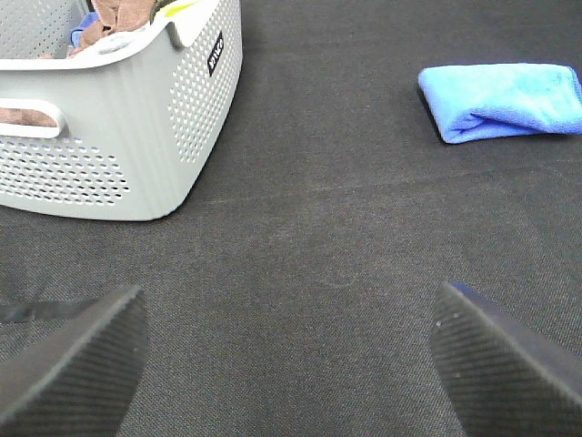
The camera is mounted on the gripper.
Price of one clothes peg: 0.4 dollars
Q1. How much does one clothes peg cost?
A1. 0.4 dollars

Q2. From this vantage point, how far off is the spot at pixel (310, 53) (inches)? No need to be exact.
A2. Close to 25 inches.

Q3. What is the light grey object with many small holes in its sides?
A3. It is a plastic laundry basket.

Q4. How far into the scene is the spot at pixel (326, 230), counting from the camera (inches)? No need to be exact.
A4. Its depth is about 17 inches.

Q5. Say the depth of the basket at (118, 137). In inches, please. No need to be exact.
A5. The camera is 14 inches from the basket at (118, 137).

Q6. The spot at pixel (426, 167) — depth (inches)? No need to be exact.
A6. Somewhere near 20 inches.

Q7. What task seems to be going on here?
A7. Folding laundry

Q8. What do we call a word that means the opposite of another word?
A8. A word with the opposite meaning is called an antonym.

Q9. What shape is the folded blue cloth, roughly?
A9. It is roughly a rectangle.

